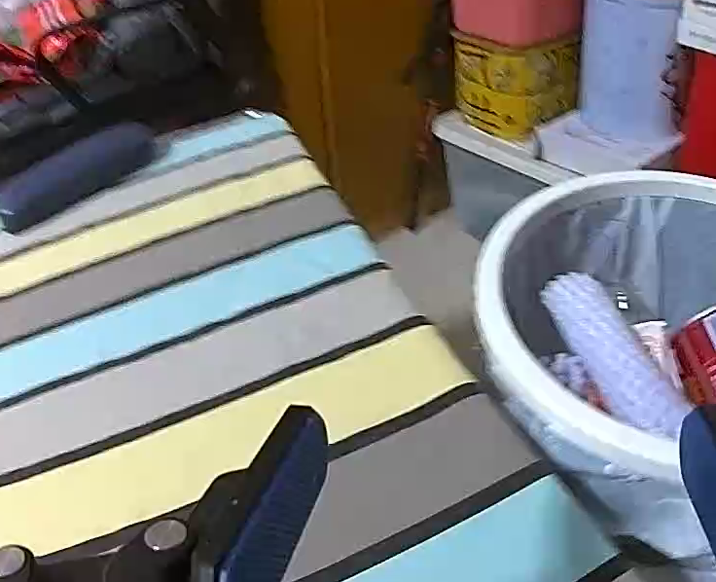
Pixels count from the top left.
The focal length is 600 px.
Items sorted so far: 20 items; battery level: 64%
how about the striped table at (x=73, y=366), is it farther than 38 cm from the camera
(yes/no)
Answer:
No.
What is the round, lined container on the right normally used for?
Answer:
Holding trash
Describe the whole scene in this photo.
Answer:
A surface with a colorful striped cover fills much of the view, with a dark blue elongated object lying near its far left end. To the right is a round bin with a white rim and a few things inside, and behind it colorful containers sit on a grey storage box with a white lid. Parts of a dark gripper show at the bottom and right edges.
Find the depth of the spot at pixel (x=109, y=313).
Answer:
33 cm.
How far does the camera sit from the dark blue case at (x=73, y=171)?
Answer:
43 cm.
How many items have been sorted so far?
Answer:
So far, 20 items have been sorted.
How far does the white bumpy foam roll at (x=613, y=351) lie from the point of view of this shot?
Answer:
25 cm.
